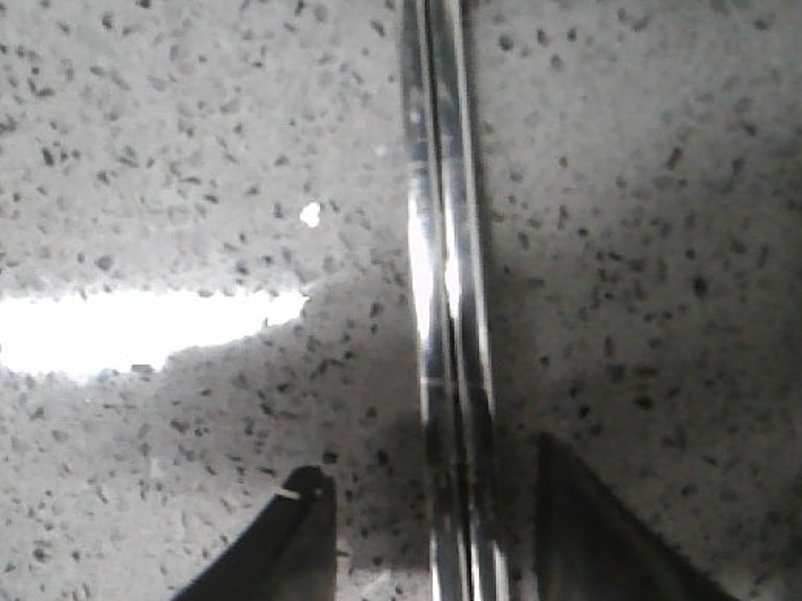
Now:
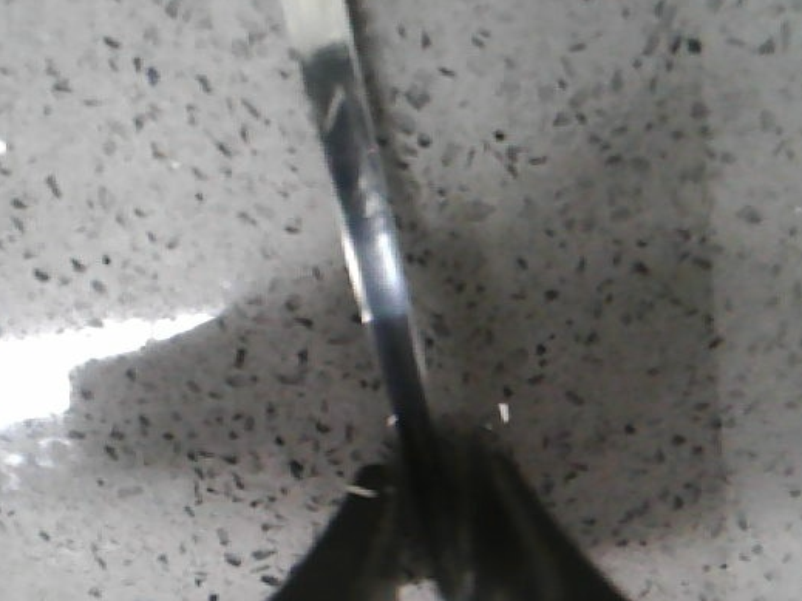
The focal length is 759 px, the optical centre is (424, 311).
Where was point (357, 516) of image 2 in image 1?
on the gripper
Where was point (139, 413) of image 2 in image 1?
[563, 201]
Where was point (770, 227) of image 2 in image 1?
out of view
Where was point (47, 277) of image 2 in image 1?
[511, 45]
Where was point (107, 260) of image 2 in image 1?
[573, 34]
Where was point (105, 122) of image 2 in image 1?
out of view
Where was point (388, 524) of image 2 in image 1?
on the gripper
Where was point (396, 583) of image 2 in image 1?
on the gripper
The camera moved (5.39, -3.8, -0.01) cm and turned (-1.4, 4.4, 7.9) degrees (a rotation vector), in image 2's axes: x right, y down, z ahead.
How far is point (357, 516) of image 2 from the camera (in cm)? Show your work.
In image 1: it moves with the camera, so can't triangulate
Depth ≈ 9.5 cm
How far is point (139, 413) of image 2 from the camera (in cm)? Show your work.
In image 1: (563, 201)
Lens distortion: small
Without the rotation = (563, 201) rotated by (1.4, -4.4, -7.9) degrees = (487, 169)
Disparity in x = 487 - 139 = 348 px
Pixels from centre = 487 - 424 = 63 px
Depth = (focal length · move right - pixels from centre · move ahead) / disparity = (759 · 5.39 - 63 · (-0.01)) / 348 = (4091.01 - (-0.63)) / 348 = 4091.64 / 348 = 11.8 cm
